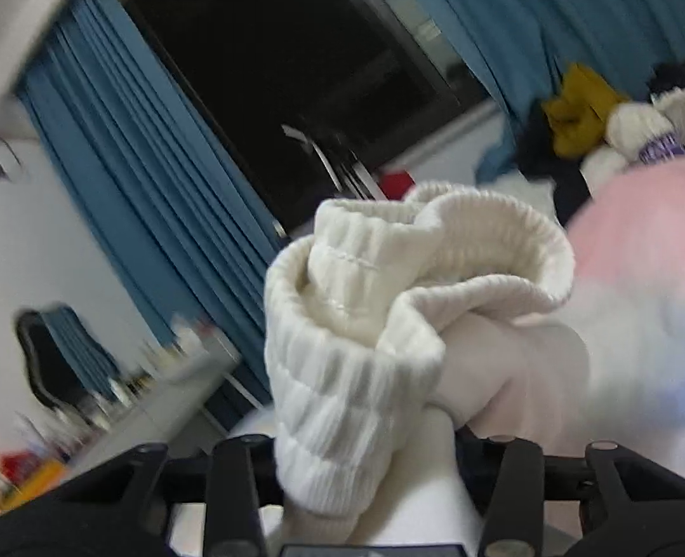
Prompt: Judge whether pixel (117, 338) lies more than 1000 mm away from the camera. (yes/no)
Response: Yes

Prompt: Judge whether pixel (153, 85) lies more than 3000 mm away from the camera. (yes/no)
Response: No

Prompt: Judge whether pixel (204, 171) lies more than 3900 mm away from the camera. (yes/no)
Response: No

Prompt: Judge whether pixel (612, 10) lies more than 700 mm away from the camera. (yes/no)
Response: Yes

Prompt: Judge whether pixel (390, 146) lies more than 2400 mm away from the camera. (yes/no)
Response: No

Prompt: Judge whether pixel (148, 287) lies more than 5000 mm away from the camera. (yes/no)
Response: No

